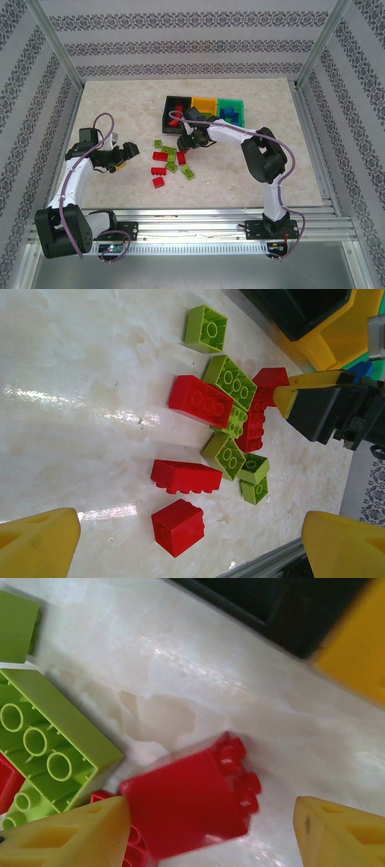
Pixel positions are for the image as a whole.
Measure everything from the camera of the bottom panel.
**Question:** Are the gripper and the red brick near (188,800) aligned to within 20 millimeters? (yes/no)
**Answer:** Yes.

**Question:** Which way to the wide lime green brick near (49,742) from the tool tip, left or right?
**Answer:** Left, no doubt.

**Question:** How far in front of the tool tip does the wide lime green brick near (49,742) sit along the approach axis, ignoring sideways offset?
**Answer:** 0.028 meters.

